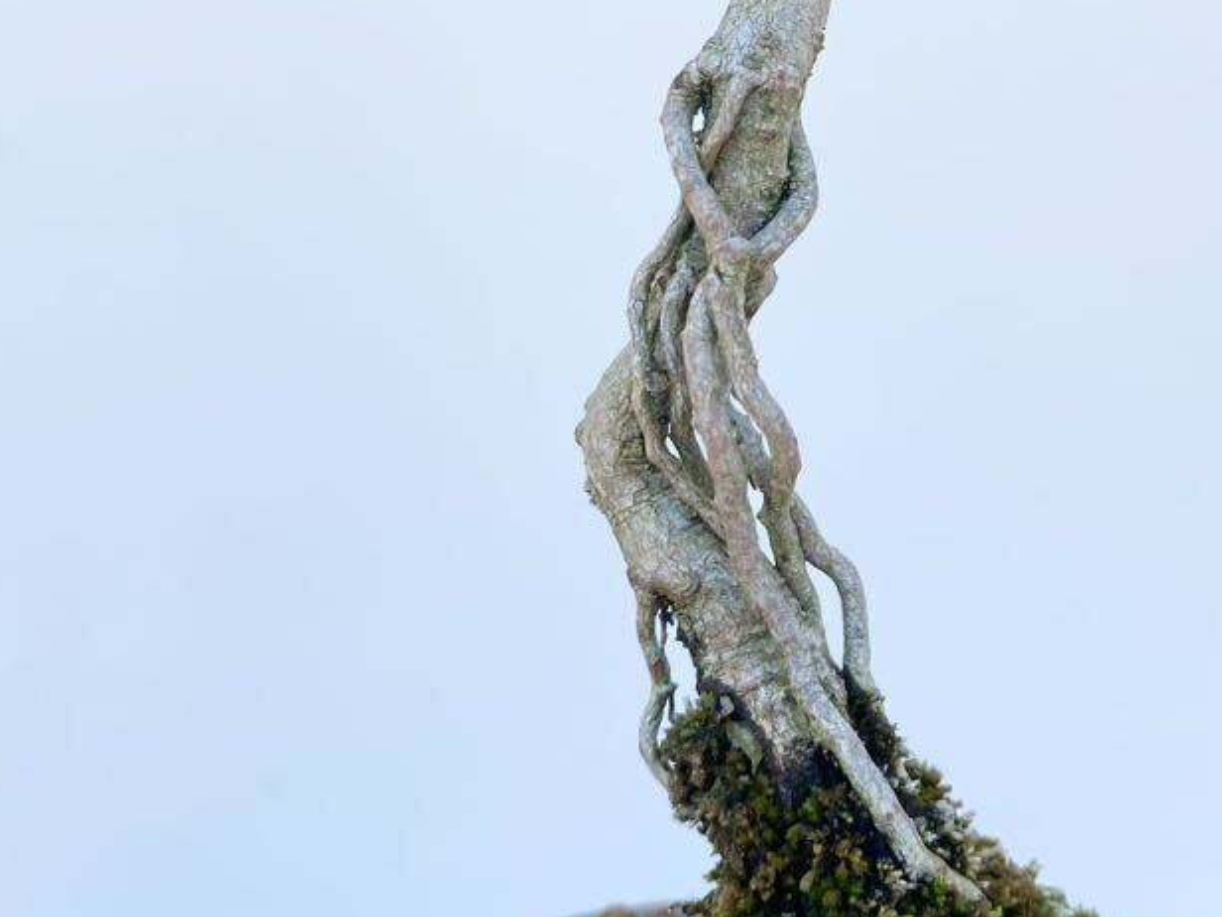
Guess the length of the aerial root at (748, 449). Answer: approximately 58 mm
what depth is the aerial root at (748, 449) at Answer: approximately 241 mm
